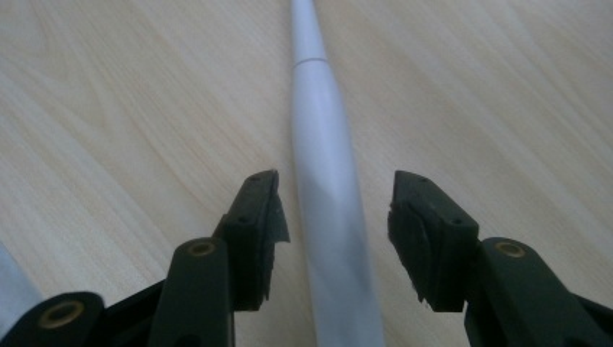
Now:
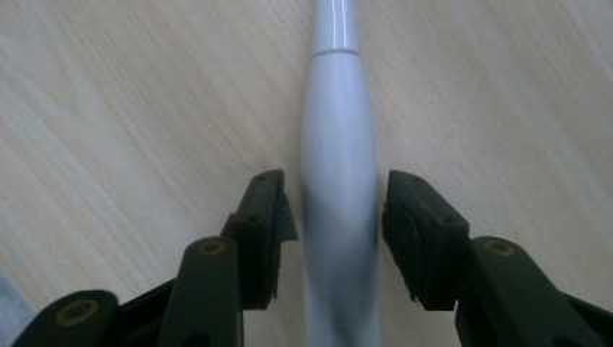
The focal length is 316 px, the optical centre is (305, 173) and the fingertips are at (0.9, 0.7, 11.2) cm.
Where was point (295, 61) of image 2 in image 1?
[280, 78]
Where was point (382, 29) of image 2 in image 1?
[342, 51]
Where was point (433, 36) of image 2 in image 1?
[380, 54]
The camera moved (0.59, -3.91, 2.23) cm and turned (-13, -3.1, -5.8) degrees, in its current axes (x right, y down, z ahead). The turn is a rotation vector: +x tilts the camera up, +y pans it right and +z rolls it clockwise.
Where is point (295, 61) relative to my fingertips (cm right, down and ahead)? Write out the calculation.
Same point in image 1: (280, 78)
Lens distortion: small
With the camera's turn undone = (280, 78) rotated by (13, 3.1, 5.8) degrees = (310, -9)
Shift in y = -9 - 61 = -70 px
Pixels from centre = -9 - 173 = -182 px
Depth = (focal length * move down - pixels from centre * move ahead) / shift = (316 * (-3.91) - (-182) * 2.23) / (-70) = (-1235.56 - (-405.86)) / (-70) = -829.7 / (-70) = 11.9 cm
Right of the camera = (x - centre x) * depth / focal length = (295 - 305) * 11.9 / 316 = -0.4 cm
Down from the camera = (y - centre y) * depth / focal length = (61 - 173) * 11.9 / 316 = -4.2 cm
From the fingertips = (right, down, depth) - fingertips = (-0.4, -4.2, 11.9) - (0.9, 0.7, 11.2) = (-1.3, -4.9, 0.7) cm
Would the fingertips close on that exact spot? no
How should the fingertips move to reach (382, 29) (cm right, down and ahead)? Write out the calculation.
Same point in image 1: (342, 51)
Lens distortion: small
With the camera's turn undone = (342, 51) rotated by (13, 3.1, 5.8) degrees = (383, -36)
Shift in y = -36 - 29 = -65 px
Pixels from centre = -36 - 173 = -209 px
Depth = (focal length * move down - pixels from centre * move ahead) / shift = (316 * (-3.91) - (-209) * 2.23) / (-65) = (-1235.56 - (-466.07)) / (-65) = -769.49 / (-65) = 11.8 cm
Right of the camera = (x - centre x) * depth / focal length = (382 - 305) * 11.8 / 316 = 2.9 cm
Down from the camera = (y - centre y) * depth / focal length = (29 - 173) * 11.8 / 316 = -5.4 cm
From the fingertips = (right, down, depth) - fingertips = (2.9, -5.4, 11.8) - (0.9, 0.7, 11.2) = (2.0, -6.1, 0.6) cm
Would the fingertips close on that exact spot? no
